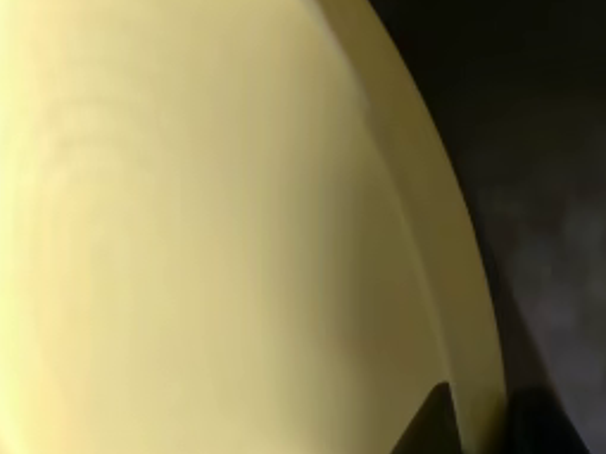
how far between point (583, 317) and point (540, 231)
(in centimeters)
2.8 centimeters
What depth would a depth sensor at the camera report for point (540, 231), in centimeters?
22.4 centimeters
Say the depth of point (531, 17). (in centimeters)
22.2 centimeters
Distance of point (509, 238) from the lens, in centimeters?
23.1 centimeters
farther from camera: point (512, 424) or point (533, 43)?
point (533, 43)
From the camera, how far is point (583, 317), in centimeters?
21.7 centimeters
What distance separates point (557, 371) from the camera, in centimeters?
22.3 centimeters
